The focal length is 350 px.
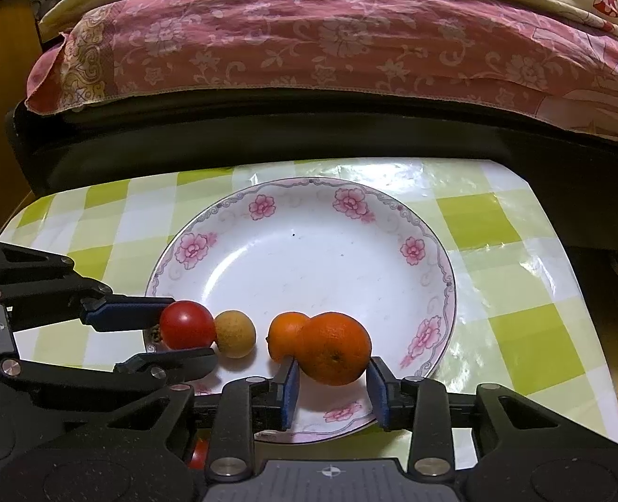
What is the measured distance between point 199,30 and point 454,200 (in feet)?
0.88

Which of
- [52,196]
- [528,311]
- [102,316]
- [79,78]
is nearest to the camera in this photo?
[102,316]

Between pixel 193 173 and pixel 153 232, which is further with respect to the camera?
pixel 193 173

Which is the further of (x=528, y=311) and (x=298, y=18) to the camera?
(x=298, y=18)

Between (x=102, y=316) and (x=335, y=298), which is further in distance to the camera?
(x=335, y=298)

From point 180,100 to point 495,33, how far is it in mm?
290

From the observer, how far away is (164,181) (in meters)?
0.31

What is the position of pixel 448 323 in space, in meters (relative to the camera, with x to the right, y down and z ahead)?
(0.070, 0.036, 0.162)

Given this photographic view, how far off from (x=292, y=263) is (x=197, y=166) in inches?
6.48

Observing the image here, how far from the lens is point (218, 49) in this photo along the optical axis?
257 millimetres

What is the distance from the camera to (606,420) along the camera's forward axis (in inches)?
5.24

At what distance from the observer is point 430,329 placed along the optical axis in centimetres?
17.1

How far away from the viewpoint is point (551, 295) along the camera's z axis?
0.653ft

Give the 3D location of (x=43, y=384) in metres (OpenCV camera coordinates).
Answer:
(-0.087, 0.040, 0.082)

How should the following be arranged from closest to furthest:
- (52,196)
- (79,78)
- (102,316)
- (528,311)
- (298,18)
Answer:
(102,316) → (528,311) → (298,18) → (79,78) → (52,196)

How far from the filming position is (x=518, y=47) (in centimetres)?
22.2

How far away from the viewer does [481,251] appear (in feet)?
0.76

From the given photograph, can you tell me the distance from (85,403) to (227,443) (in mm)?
69

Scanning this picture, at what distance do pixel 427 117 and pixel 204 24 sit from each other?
21.4 cm

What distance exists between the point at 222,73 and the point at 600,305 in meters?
0.71

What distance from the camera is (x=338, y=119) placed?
28.9 centimetres

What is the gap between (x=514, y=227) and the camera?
241mm

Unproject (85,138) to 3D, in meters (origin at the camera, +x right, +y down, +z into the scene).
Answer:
(-0.248, -0.129, 0.313)
